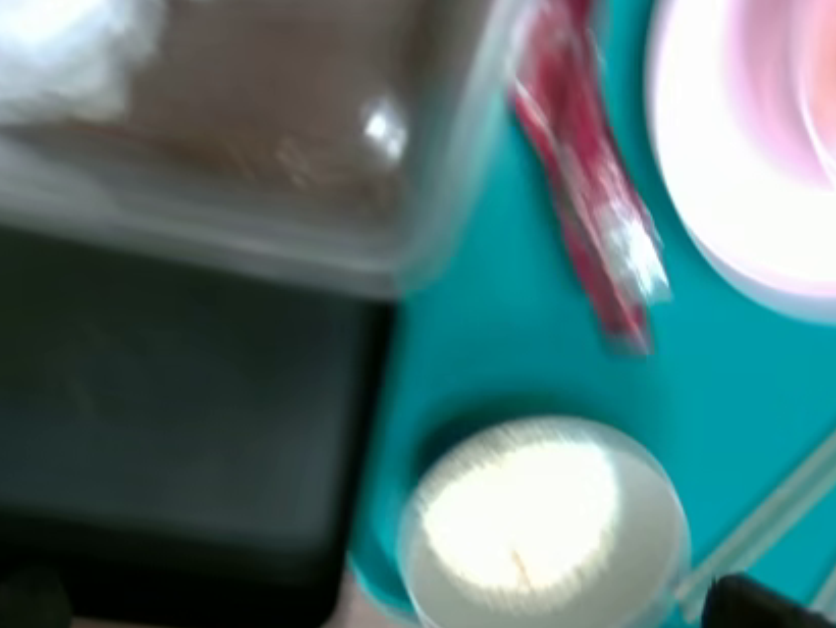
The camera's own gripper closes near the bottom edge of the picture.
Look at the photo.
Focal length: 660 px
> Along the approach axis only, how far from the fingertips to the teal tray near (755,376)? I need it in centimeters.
Close to 20.0cm.
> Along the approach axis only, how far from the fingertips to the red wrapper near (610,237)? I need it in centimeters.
Close to 19.7cm.
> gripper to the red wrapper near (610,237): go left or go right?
Right, I think.
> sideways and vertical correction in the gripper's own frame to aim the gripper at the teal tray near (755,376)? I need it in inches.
The alignment correction needed for the teal tray near (755,376) in the end effector's frame is 6.7in to the right and 2.6in down.
